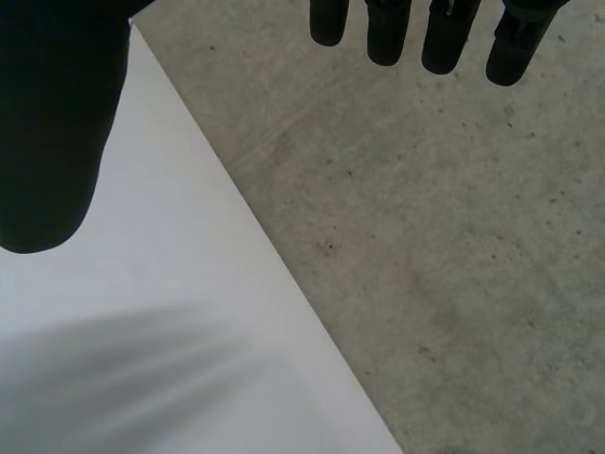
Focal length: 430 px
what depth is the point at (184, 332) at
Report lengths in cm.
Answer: 34.9 centimeters
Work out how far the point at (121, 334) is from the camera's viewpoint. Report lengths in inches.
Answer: 11.5 inches
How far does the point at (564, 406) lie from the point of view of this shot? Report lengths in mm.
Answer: 546 millimeters
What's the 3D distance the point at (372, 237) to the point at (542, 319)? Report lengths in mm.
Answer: 253 millimeters
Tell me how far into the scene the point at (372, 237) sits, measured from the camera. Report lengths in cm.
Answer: 64.3 centimeters
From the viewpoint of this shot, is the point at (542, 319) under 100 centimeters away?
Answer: yes
